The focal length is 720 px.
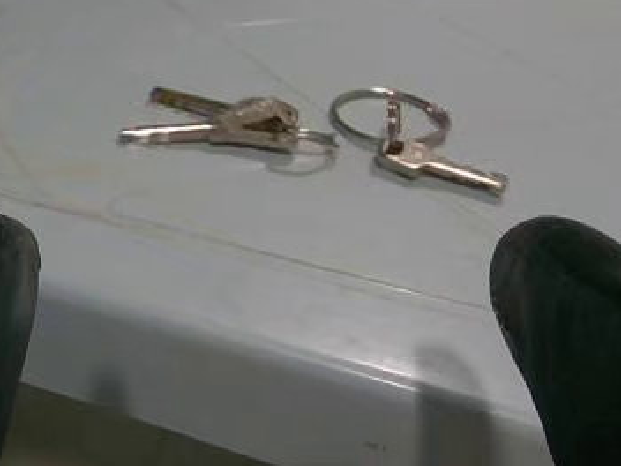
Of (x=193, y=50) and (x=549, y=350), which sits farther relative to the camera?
(x=193, y=50)

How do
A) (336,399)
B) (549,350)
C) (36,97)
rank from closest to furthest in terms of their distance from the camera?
1. (549,350)
2. (336,399)
3. (36,97)

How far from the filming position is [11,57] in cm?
26.7

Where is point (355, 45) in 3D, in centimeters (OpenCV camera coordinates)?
(1.9, -8.2, 31.4)

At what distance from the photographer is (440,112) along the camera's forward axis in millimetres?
264

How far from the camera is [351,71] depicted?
0.948 feet

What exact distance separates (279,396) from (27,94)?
5.95 inches

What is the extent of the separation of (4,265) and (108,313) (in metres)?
0.083

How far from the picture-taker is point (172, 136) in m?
0.230

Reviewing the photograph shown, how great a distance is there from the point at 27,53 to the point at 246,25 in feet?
0.324

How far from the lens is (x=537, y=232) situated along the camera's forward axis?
0.329ft

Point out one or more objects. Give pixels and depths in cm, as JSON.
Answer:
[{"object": "keys", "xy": [299, 135], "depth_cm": 23.5}]

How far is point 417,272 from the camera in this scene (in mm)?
193

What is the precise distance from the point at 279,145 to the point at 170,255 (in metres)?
0.064

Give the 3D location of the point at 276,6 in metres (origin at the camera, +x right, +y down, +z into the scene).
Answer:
(-0.017, -0.110, 0.348)

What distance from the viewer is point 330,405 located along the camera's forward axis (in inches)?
6.30

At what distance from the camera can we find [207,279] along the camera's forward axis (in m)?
0.178

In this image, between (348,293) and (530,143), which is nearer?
(348,293)
